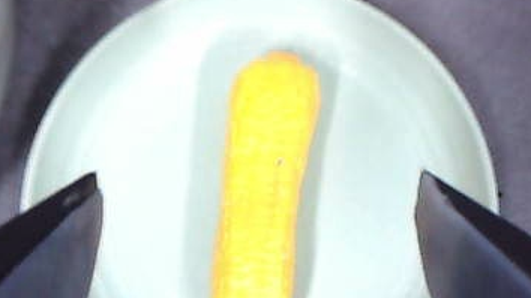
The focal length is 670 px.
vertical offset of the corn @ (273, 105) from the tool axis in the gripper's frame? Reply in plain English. The up/down offset of the corn @ (273, 105) from the tool axis, in the gripper's own frame, is 4.7 cm down.
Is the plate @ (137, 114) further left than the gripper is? yes
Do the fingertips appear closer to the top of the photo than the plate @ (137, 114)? No.
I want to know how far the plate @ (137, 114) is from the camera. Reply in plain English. It's 31.5 cm away.
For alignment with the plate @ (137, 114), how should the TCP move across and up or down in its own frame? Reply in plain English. Go 5.7 cm to the left and 6.6 cm down.
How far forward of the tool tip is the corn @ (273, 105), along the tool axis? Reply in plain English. 13.9 cm forward.
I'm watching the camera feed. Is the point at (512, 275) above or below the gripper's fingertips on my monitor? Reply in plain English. In the photo, the point at (512, 275) is below the gripper's fingertips.
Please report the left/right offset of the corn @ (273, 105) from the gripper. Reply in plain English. Looks like 0.6 cm to the right.
